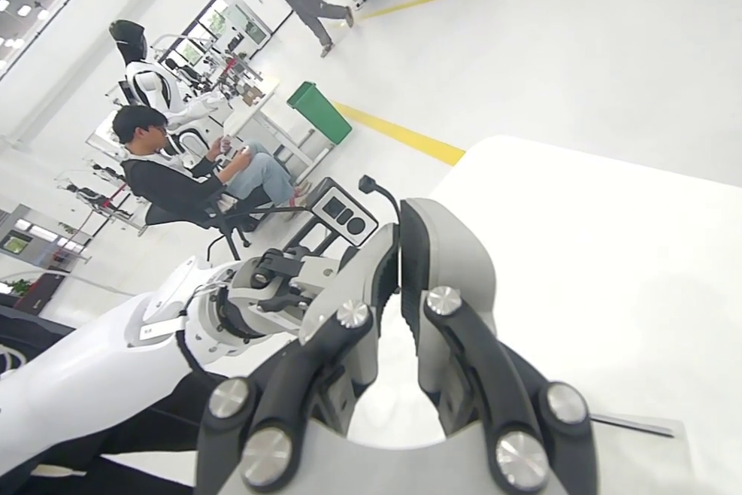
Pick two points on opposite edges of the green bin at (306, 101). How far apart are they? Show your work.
Physical span ~ 49.5 cm
Edge pixels: (297, 90), (346, 134)
Span in the image = sqrt((346 - 297)**2 + (134 - 90)**2) = 66 px
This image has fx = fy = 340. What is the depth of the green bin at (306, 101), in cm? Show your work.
Distance = focal length * physical span / span in the image = 340 * 49.5 / 66 = 255.0 cm
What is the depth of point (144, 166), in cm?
187.5
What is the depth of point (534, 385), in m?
0.074
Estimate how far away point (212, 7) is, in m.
5.126
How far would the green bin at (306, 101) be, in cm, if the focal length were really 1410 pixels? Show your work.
Distance = focal length * physical span / span in the image = 1410 * 49.5 / 66 = 1057.5 cm
